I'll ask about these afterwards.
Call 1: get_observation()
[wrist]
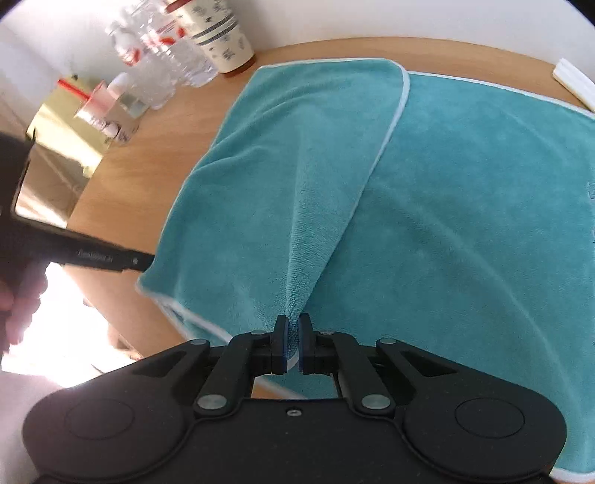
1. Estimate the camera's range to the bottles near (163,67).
39.6 centimeters
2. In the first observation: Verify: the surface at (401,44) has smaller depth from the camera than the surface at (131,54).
yep
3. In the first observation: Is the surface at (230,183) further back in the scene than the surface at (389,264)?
yep
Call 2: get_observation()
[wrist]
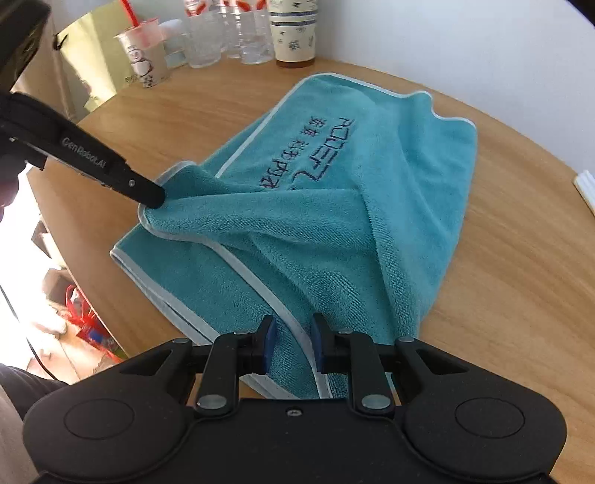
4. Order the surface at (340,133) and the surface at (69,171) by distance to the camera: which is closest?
the surface at (340,133)
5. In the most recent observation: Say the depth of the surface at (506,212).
23.0 centimeters
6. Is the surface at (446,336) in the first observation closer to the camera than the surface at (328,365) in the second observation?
nope
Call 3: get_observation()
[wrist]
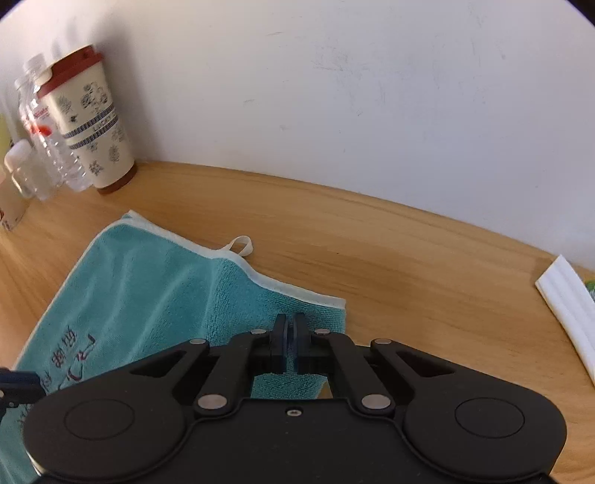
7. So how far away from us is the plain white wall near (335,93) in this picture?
18.5 centimeters
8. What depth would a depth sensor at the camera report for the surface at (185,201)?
26.8 centimeters
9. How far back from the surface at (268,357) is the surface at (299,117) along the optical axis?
12.3 centimeters
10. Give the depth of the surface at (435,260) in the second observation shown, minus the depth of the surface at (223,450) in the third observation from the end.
15.9 centimeters
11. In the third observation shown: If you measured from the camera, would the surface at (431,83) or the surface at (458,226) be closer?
the surface at (431,83)
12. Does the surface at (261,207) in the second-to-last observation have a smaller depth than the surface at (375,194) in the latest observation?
yep
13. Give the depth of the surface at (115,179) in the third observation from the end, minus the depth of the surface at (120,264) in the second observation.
20.1 centimeters
